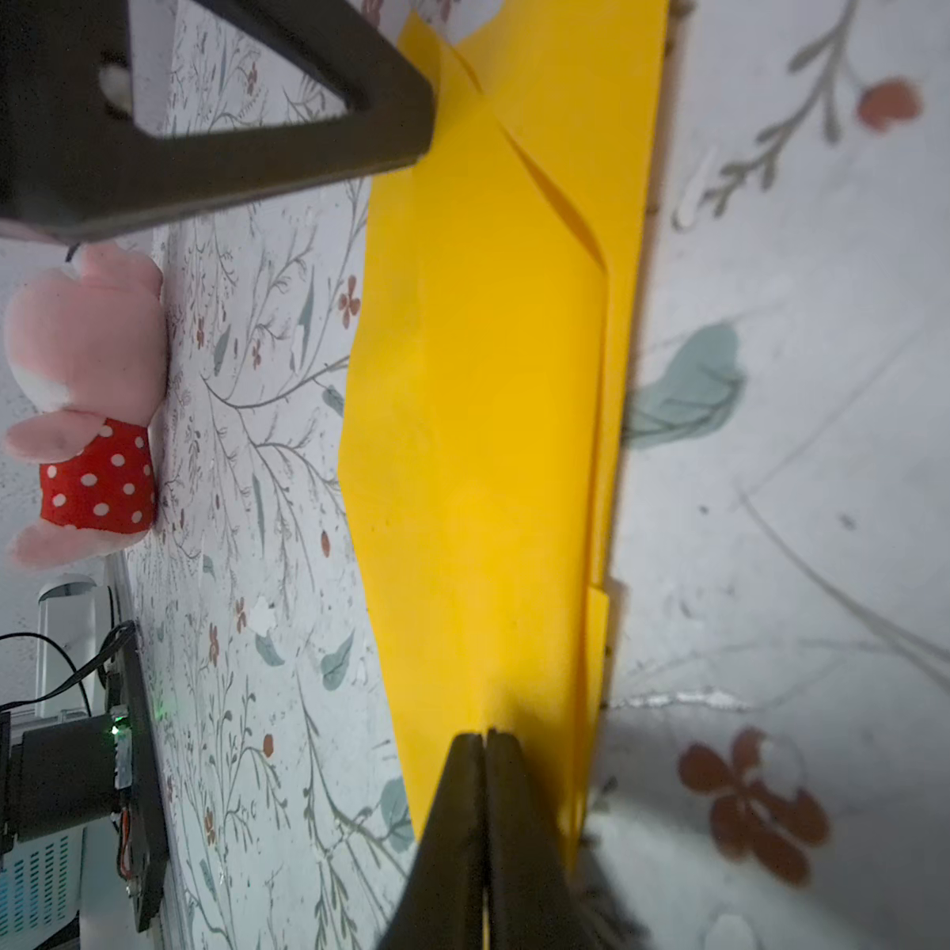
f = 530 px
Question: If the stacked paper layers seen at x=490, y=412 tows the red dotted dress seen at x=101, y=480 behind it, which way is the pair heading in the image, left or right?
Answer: right

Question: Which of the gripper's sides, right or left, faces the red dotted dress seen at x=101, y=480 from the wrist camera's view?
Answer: left

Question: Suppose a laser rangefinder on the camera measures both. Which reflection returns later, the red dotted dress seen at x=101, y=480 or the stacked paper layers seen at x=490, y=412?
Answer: the red dotted dress

